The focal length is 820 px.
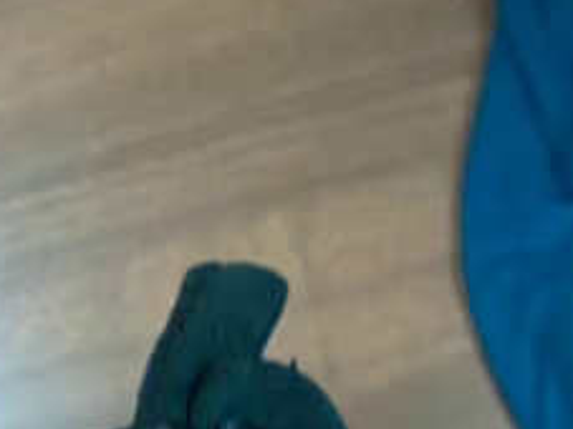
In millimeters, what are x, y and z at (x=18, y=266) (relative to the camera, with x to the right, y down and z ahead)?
(-148, 28, 445)

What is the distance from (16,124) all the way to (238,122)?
0.13m

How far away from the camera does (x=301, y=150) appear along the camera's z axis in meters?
0.45

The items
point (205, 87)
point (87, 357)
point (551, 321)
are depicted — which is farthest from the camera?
point (205, 87)

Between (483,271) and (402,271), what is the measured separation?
0.131ft

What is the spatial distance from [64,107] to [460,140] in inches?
8.80

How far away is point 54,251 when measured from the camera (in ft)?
1.46

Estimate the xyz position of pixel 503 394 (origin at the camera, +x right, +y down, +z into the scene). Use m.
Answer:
(0.104, 0.086, 0.411)

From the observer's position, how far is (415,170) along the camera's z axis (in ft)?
1.45

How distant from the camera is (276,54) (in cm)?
46.3

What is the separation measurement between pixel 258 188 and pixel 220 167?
2.4cm

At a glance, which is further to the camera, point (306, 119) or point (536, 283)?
point (306, 119)

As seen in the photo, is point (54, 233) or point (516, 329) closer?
point (516, 329)

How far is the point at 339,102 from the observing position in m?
0.45

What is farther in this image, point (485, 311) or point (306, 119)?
point (306, 119)

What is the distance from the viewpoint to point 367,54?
460mm

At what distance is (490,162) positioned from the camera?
1.411ft

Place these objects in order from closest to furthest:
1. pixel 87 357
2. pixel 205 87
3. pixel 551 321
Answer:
pixel 551 321 < pixel 87 357 < pixel 205 87

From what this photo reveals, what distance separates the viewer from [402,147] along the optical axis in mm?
446

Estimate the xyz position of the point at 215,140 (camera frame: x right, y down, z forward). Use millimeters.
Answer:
(-40, -42, 454)

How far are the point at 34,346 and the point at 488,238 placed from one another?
24.3 centimetres

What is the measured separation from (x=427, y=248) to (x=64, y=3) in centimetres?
25.8

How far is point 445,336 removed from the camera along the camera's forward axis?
0.42 meters
